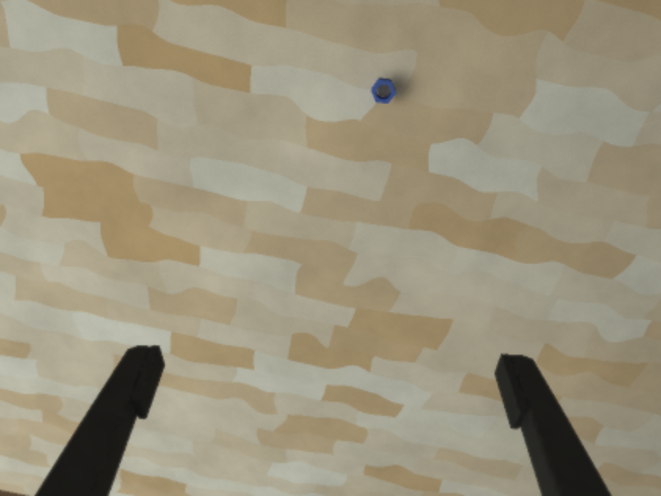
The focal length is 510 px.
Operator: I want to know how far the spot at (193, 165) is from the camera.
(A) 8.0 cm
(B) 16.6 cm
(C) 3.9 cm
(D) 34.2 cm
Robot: D
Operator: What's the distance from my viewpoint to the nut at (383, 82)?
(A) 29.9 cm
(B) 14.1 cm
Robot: A
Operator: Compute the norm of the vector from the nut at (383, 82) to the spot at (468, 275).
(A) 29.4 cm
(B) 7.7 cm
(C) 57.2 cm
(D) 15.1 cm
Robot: D
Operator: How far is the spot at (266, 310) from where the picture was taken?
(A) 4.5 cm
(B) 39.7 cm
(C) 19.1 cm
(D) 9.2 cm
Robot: B
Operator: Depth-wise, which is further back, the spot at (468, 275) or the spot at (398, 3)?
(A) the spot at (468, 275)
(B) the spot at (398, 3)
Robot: A
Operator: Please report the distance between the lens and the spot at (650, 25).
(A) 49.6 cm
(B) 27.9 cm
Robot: B
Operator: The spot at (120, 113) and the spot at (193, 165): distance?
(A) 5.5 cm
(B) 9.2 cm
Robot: A
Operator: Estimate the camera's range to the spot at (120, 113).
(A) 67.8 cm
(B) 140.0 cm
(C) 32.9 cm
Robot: C
